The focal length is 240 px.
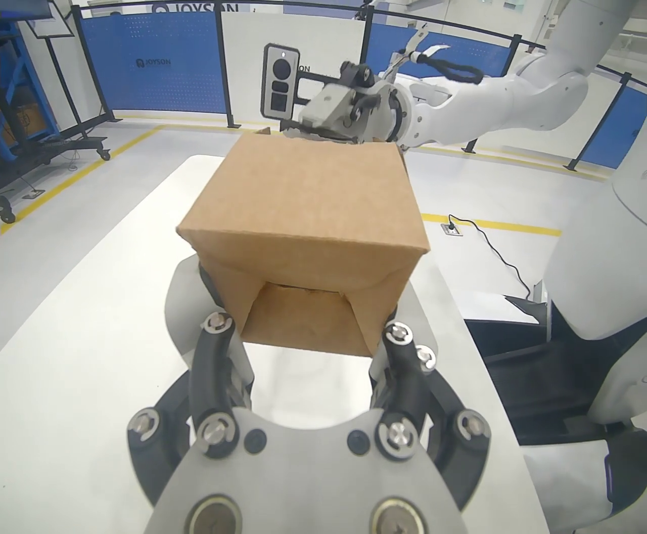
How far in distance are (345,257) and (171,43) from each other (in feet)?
11.645

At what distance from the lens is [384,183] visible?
9.3cm

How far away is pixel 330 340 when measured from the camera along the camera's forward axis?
118 mm

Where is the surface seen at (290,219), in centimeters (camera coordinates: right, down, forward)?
(-0.6, -1.7, 8.0)

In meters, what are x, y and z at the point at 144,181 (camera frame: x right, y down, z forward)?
(-1.261, -0.689, 1.803)

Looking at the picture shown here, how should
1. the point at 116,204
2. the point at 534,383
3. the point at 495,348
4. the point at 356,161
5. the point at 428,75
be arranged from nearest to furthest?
1. the point at 356,161
2. the point at 534,383
3. the point at 495,348
4. the point at 116,204
5. the point at 428,75

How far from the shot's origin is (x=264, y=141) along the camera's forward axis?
0.376ft

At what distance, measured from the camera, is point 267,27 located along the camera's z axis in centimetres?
220.0

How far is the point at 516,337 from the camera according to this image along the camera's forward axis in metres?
0.653

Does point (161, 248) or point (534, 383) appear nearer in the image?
point (161, 248)

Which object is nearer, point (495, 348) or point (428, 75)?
point (495, 348)

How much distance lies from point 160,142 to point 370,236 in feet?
10.154

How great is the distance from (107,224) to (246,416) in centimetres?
183.2

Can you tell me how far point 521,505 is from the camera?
20.3cm

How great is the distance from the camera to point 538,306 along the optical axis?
71.6cm

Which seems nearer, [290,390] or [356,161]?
[356,161]

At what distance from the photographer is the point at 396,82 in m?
0.271

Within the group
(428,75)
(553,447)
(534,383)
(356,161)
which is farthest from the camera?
(428,75)

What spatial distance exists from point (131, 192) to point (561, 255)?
2193mm

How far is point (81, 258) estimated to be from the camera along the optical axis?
47.05 inches

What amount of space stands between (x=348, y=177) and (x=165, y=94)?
368.0 centimetres

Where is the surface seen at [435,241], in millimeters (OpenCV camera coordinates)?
(810, -190, 1536)

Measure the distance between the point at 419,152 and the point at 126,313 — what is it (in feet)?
10.263
